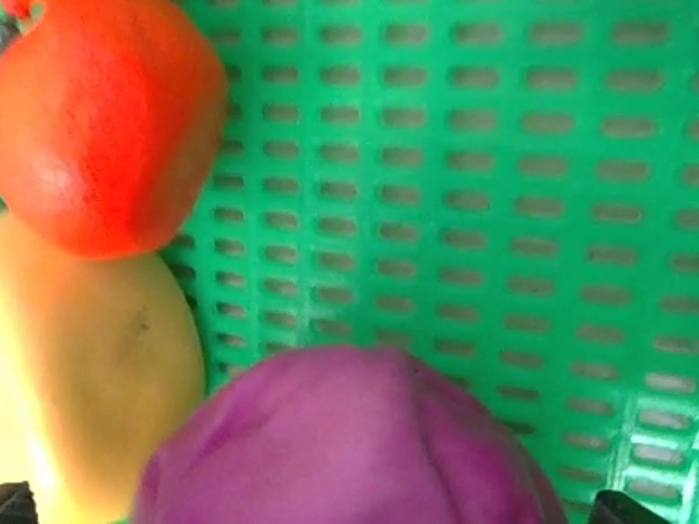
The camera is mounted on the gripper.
Between pixel [519, 289] and pixel [218, 497], the lens is nearest to pixel [218, 497].
The estimated depth of pixel [245, 413] from the camera is 9 cm.
In the comparison between pixel [263, 404] and the basket at [543, 128], the closer to the camera is pixel [263, 404].
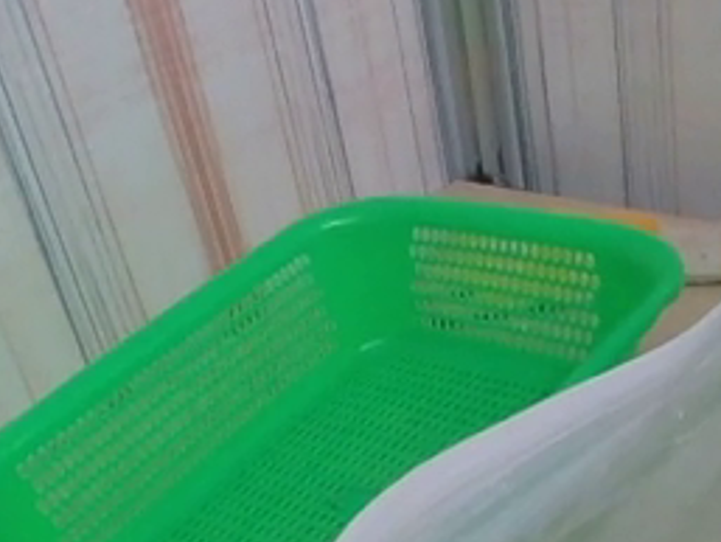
The estimated depth of pixel [147, 124] from the camera is 77 cm.
In the comparison between pixel [276, 212] and pixel [416, 285], the closer to the camera is pixel [416, 285].
